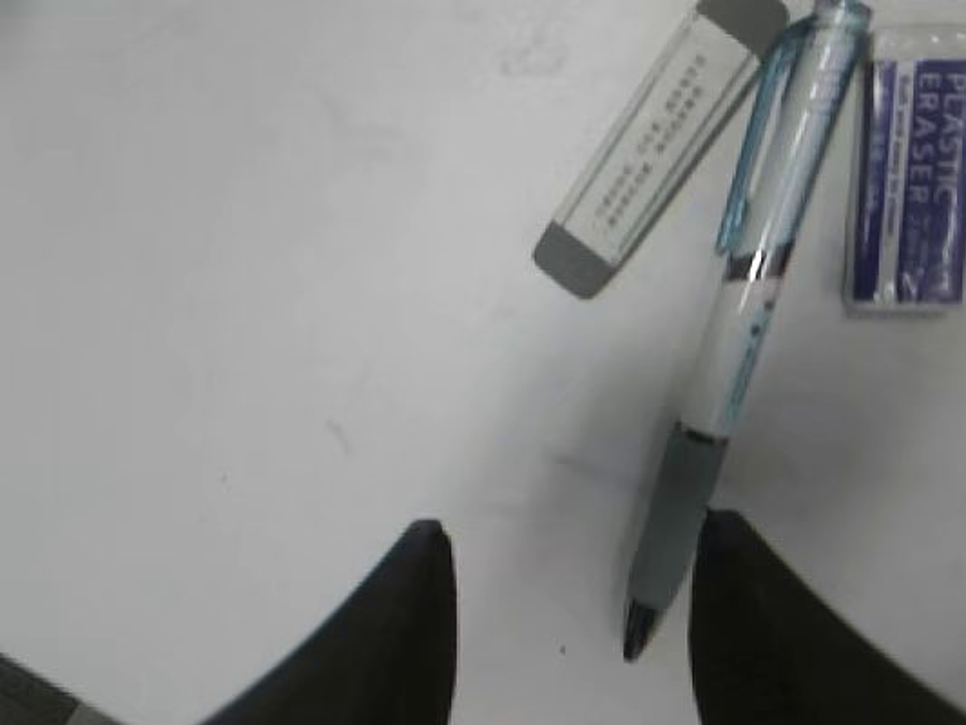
> Which direction, right or left, would you tug the blue eraser at pixel (919, 173) to get it nearer the middle of the image?
left
> Which way should the grey-white eraser at pixel (651, 153) be pushed to move it toward the nearest side edge of the photo, right or left?
right
> Camera's-eye view: which sideways move, right or left, would risk hitting the blue eraser at pixel (919, 173)?
right
